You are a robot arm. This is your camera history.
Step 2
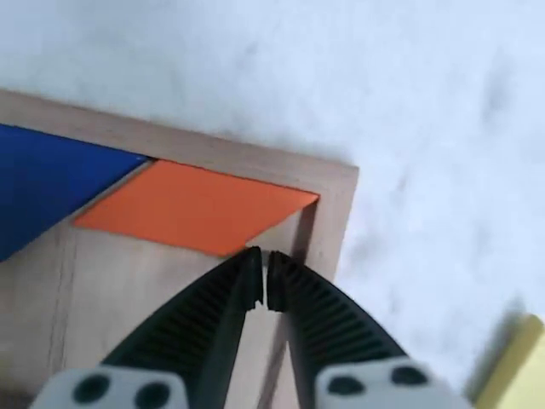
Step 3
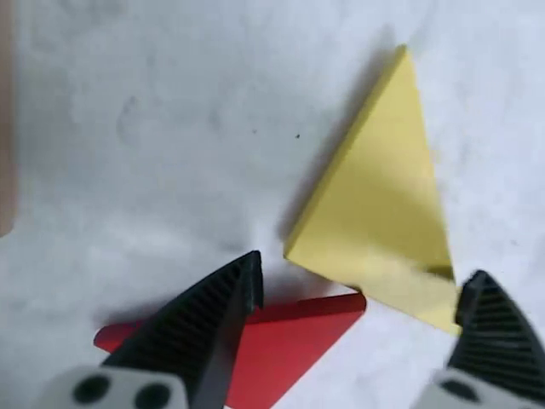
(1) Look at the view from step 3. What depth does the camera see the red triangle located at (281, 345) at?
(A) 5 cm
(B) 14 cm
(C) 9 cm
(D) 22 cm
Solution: B
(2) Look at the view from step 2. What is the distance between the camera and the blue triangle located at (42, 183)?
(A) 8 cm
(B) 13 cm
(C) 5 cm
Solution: B
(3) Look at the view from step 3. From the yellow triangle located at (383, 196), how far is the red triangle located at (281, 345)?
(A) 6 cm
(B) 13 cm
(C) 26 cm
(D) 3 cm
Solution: A
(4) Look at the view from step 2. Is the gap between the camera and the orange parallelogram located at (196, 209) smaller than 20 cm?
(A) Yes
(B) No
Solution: A
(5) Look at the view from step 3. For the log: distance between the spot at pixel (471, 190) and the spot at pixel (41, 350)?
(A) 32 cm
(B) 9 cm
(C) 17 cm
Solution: C
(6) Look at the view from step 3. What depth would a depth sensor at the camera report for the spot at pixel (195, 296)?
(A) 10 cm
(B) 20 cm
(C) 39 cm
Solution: A
